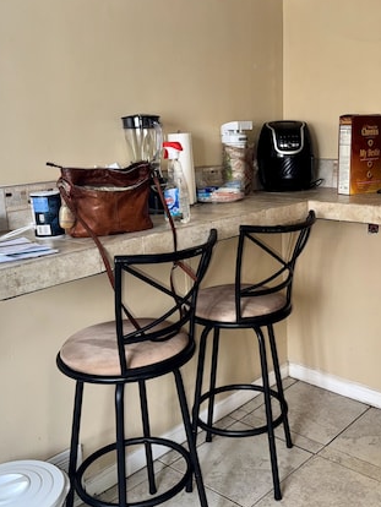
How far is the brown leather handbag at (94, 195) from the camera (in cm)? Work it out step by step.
Edge pixels: (47, 165), (151, 165)
Actual size ≈ 31.1 cm
Size in pixels = 151 − 47 = 104 px
Focal length ≈ 560 px
Depth = focal length × actual size ÷ size in pixels = 560 × 31.1 ÷ 104 = 167.5 cm
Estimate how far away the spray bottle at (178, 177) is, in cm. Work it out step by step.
Edge pixels: (176, 141), (181, 223)
Actual size ≈ 28.0 cm
Size in pixels = √((181 − 176)² + (223 − 141)²) = 82 px
Depth = focal length × actual size ÷ size in pixels = 560 × 28.0 ÷ 82 = 191.2 cm
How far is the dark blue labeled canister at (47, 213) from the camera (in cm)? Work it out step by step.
Edge pixels: (44, 191), (50, 236)
Actual size ≈ 14.2 cm
Size in pixels = √((50 − 44)² + (236 − 191)²) = 45 px
Depth = focal length × actual size ÷ size in pixels = 560 × 14.2 ÷ 45 = 176.7 cm
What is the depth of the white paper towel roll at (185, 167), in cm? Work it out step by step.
Edge pixels: (184, 132), (191, 204)
Actual size ≈ 28.1 cm
Size in pixels = √((191 − 184)² + (204 − 132)²) = 72 px
Depth = focal length × actual size ÷ size in pixels = 560 × 28.1 ÷ 72 = 218.6 cm
